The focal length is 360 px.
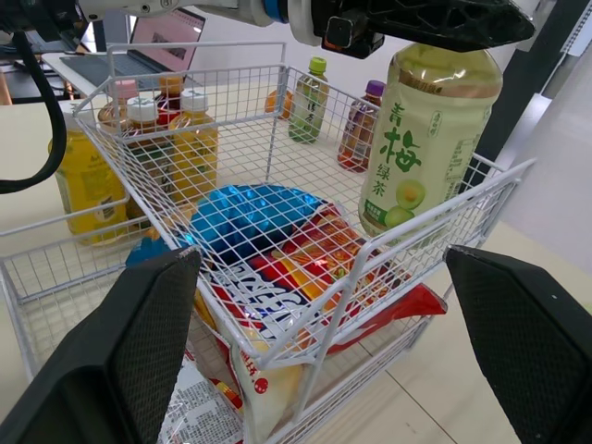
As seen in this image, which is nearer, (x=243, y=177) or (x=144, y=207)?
(x=144, y=207)

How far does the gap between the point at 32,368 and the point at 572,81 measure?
31.78 inches

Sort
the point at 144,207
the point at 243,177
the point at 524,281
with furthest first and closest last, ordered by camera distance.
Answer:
the point at 243,177, the point at 144,207, the point at 524,281

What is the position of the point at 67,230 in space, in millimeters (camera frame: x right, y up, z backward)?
(-261, -9, -407)

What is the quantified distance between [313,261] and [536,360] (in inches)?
9.39

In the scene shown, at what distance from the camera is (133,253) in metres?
0.37

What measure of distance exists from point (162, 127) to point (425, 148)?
0.28m

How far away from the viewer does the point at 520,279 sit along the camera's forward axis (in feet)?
0.24

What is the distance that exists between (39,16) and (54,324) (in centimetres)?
24.8

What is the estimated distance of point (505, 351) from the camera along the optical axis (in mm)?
76

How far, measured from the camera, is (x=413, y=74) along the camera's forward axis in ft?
0.61

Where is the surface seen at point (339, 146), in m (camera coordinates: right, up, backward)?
(0.078, 0.145, -0.695)

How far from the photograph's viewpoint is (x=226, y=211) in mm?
330

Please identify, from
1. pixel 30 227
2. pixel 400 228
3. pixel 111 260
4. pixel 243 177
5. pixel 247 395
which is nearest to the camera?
pixel 400 228

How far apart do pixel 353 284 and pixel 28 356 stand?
24.8cm

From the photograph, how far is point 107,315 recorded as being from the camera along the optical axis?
6.3cm

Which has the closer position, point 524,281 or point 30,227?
point 524,281

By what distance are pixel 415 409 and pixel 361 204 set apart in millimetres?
203

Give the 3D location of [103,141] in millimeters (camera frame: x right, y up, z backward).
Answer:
(-143, 59, -263)

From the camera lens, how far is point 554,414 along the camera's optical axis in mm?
63

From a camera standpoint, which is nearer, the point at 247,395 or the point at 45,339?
the point at 247,395

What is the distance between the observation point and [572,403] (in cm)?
6.0

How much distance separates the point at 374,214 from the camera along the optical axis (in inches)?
9.58
